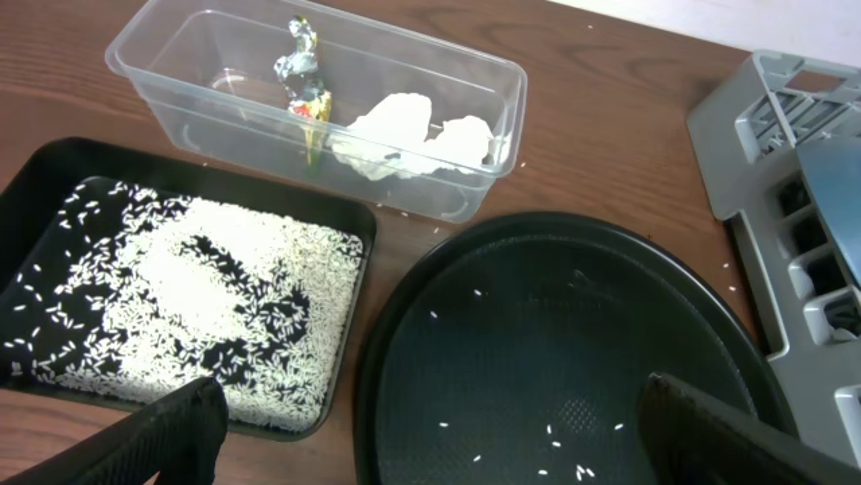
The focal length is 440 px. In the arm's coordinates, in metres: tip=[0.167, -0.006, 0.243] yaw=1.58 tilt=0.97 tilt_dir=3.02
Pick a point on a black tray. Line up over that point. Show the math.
Black tray: at (533, 352)
Spot straight below the gripper: (365, 453)
Gap right in the picture ≈ 0.135 m
Gap up in the picture ≈ 0.081 m
Picture right, in the arm's axes = (cos(yaw), sin(yaw)) = (cos(1.58), sin(1.58)) = (-0.009, 1.000)
Picture up, in the arm's axes = (-sin(yaw), cos(yaw)) = (-1.000, -0.009)
Move = gap right * picture right + gap up * picture up = 0.135 * (-0.009, 1.000) + 0.081 * (-1.000, -0.009) = (-0.082, 0.134) m
Goal = tip + move = (0.167, -0.006) + (-0.082, 0.134) = (0.085, 0.128) m
Length of the move = sqrt((-0.082)^2 + 0.134^2) = 0.157 m
Lined up already (within 0.02 m)? 0.157 >= 0.02, so no
